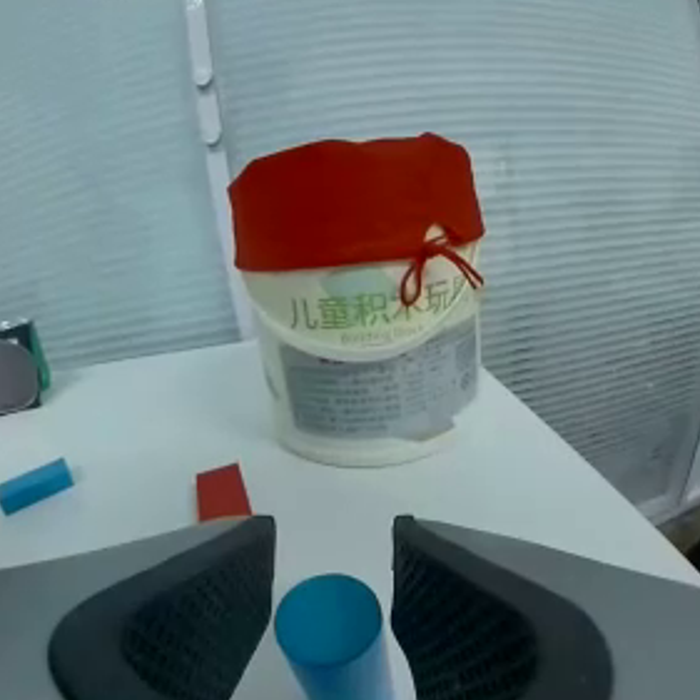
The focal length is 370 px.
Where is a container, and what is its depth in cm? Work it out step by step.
Pixel: (354, 350)
Edge pixels: (252, 309), (480, 288)
Size in the image = sqrt((480 - 252)^2 + (309 - 288)^2) = 229 px
Real size: about 14.0 cm
Distance from the camera = focal length * real size / size in the image = 370 * 14.0 / 229 = 22.6 cm
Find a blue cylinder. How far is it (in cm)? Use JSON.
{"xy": [340, 663], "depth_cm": 6.8}
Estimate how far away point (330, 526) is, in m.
0.190
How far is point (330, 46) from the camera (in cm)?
50.2
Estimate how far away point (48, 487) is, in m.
0.231
